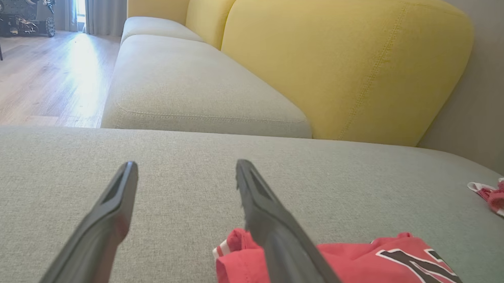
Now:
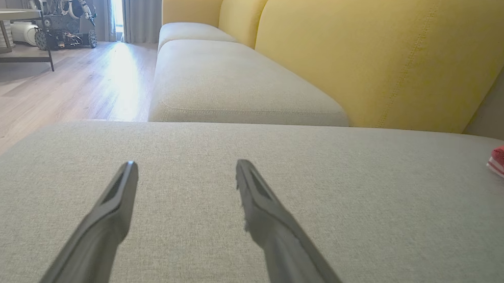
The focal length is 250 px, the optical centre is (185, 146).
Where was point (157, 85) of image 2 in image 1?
[114, 84]
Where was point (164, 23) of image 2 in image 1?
[128, 16]
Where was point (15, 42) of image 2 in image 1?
out of view
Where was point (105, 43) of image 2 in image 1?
[65, 32]
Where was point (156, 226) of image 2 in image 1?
out of view
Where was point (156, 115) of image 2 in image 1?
[109, 118]
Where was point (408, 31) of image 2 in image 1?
[373, 42]
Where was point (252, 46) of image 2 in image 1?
[218, 47]
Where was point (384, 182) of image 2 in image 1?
[357, 211]
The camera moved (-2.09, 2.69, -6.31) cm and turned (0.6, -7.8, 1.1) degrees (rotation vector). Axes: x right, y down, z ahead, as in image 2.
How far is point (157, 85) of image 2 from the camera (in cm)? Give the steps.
In image 1: (114, 84)
Lens distortion: small
With the camera's turn undone = (114, 84) rotated by (-0.6, 7.8, -1.1) degrees = (149, 90)
Parallax in x = 149 - 157 = -8 px, too small to triangulate
Depth by eye ≈ 82.9 cm
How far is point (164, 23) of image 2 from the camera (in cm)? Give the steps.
In image 1: (128, 16)
Lens distortion: small
With the camera's turn undone = (128, 16) rotated by (-0.6, 7.8, -1.1) degrees = (161, 23)
Parallax in x = 161 - 164 = -3 px, too small to triangulate
Depth by eye ≈ 278.1 cm
